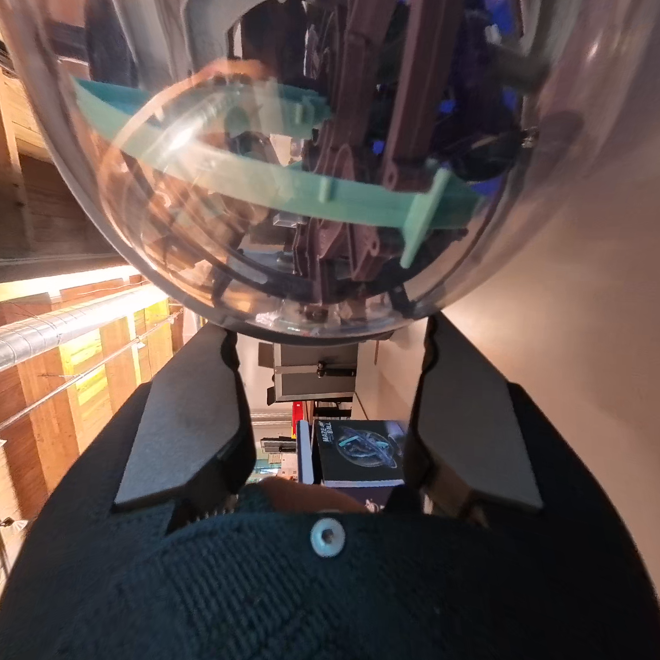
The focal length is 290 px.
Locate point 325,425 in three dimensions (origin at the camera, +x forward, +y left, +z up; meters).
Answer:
(0.540, 0.008, -0.177)

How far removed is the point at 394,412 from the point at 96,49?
599 mm

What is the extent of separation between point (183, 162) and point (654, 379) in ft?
0.859

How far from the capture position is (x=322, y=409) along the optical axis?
4.099 meters

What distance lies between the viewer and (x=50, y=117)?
7.1cm

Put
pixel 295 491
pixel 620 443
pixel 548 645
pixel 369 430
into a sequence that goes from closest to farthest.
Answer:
pixel 548 645 < pixel 295 491 < pixel 620 443 < pixel 369 430

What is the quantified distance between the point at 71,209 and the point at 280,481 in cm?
464.7

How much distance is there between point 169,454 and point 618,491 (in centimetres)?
27.1

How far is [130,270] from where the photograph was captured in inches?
120.41

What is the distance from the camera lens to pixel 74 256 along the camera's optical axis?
302.8 cm

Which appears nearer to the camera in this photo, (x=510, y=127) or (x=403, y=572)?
(x=403, y=572)

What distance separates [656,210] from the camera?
0.584 feet

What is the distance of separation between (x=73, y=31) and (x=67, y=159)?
2.7 centimetres

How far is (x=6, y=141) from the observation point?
2.321 m

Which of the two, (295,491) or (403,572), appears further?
(295,491)

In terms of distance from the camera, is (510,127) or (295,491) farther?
(295,491)

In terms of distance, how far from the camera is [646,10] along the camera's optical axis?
68 millimetres

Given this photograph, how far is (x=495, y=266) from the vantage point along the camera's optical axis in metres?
0.101

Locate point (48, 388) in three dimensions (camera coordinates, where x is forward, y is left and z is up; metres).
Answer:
(2.870, 2.729, -0.572)

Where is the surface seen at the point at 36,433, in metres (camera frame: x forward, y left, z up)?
(2.971, 2.946, -1.047)

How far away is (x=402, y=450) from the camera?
1.598ft

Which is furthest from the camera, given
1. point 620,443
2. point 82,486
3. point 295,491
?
point 620,443
